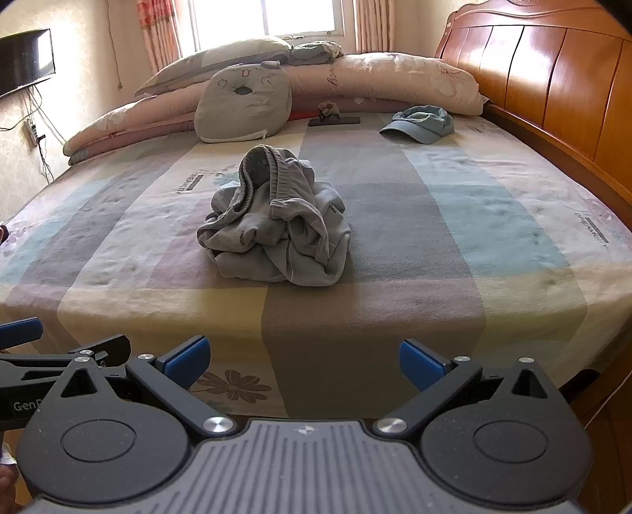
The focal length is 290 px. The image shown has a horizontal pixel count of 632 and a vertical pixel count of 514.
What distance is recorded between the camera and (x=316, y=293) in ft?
1.041

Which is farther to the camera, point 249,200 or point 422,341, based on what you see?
point 249,200

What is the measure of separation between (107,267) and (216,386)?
9.97 inches

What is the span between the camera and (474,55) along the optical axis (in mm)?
935

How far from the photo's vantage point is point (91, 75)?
1533 millimetres

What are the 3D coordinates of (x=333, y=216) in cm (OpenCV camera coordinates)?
(3.1, -6.5, 34.0)

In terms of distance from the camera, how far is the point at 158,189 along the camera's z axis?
0.583m

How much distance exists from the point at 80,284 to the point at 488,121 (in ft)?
4.296

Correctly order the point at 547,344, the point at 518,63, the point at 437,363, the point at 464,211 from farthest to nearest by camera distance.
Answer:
1. the point at 518,63
2. the point at 464,211
3. the point at 547,344
4. the point at 437,363

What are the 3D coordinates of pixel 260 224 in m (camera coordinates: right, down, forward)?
(-0.046, -0.048, 0.291)

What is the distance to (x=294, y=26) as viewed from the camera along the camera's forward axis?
6.535 feet

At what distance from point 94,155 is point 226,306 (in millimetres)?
1342

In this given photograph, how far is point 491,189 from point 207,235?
1.613ft

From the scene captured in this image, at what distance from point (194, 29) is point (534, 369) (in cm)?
317.1

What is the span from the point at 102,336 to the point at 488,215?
23.51 inches

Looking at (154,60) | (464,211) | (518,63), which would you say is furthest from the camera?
(154,60)

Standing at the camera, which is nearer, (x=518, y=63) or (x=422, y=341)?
(x=422, y=341)

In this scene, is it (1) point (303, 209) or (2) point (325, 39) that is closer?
(1) point (303, 209)

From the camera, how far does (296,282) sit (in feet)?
1.023

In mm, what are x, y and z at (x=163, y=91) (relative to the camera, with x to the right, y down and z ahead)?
(-608, -768, 969)

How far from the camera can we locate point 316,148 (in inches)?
25.87

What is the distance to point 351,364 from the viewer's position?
308mm

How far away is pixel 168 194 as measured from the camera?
21.78 inches
